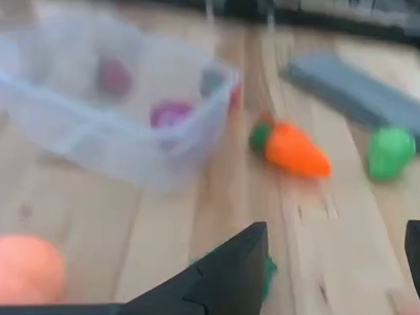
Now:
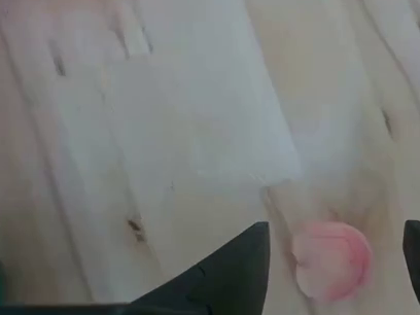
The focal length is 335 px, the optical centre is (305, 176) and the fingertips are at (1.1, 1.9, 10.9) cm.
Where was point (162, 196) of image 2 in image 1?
[338, 286]
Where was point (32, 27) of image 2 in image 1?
[292, 199]
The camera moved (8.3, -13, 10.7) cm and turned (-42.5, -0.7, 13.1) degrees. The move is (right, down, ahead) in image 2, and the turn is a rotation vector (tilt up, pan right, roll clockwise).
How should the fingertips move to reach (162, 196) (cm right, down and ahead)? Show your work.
In image 1: (338, 286)
Lens distortion: small
With the camera's turn undone = (338, 286) rotated by (42.5, 0.7, -13.1) degrees = (339, 15)
Shift in y = 15 - 196 = -181 px
Pixels from centre = 15 - 176 = -161 px
Depth = (focal length * move down - pixels from centre * move ahead) / shift = (335 * (-13) - (-161) * 10.7) / (-181) = (-4355 - (-1722.7)) / (-181) = -2632.3 / (-181) = 14.5 cm
Right of the camera = (x - centre x) * depth / focal length = (162 - 305) * 14.5 / 335 = -6.2 cm
Down from the camera = (y - centre y) * depth / focal length = (196 - 176) * 14.5 / 335 = 0.9 cm
Offset = (right, down, depth) - fingertips = (-6.2, 0.9, 14.5) - (1.1, 1.9, 10.9) = (-7.3, -1.0, 3.6) cm
Between the fingers? no
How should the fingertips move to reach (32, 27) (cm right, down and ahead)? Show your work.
In image 1: (292, 199)
Lens distortion: small
With the camera's turn undone = (292, 199) rotated by (42.5, 0.7, -13.1) degrees = (265, -85)
Shift in x = 265 - 32 = 233 px
Pixels from centre = 265 - 305 = -40 px
Depth = (focal length * move right - pixels from centre * move ahead) / shift = (335 * 8.3 - (-40) * 10.7) / 233 = (2780.5 - (-428)) / 233 = 3208.5 / 233 = 13.8 cm
Right of the camera ≈ -11.4 cm
Down from the camera ≈ -6.2 cm
Offset = (right, down, depth) - fingertips = (-11.4, -6.2, 13.8) - (1.1, 1.9, 10.9) = (-12.5, -8.1, 2.9) cm
Between the fingers? no
